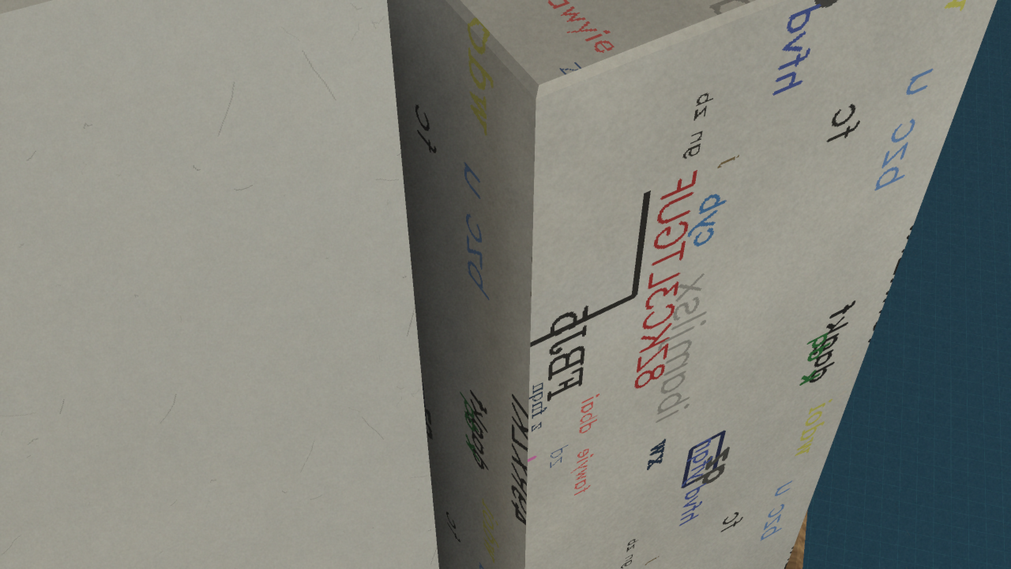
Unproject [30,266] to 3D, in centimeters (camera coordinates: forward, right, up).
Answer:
(11.4, -4.5, 0.2)

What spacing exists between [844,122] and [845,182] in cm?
1.3

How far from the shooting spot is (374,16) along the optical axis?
11.1 cm

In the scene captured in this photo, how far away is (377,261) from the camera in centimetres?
13.5

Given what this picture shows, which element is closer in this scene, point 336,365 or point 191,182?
point 191,182

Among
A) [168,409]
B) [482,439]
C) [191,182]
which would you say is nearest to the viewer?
[191,182]

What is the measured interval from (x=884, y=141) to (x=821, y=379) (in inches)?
2.15

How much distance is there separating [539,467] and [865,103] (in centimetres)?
6.5

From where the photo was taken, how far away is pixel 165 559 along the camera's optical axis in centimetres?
15.8

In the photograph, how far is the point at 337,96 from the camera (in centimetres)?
11.6

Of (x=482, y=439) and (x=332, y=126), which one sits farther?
(x=482, y=439)

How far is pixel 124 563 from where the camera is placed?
0.506ft

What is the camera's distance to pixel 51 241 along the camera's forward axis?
0.369 ft

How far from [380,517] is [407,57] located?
6.9 cm

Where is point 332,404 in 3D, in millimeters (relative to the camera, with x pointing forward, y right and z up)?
(150, -21, -15)

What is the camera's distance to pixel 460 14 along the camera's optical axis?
0.406ft

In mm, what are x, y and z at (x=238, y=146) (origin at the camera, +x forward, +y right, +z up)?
(114, -25, 13)

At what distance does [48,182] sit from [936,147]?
11.5cm

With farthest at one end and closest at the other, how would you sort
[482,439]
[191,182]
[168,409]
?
[482,439], [168,409], [191,182]

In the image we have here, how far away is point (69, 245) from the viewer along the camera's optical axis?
114mm

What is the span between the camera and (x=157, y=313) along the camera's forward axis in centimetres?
12.5

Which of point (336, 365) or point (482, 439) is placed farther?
point (482, 439)

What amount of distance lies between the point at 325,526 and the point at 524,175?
0.069 m
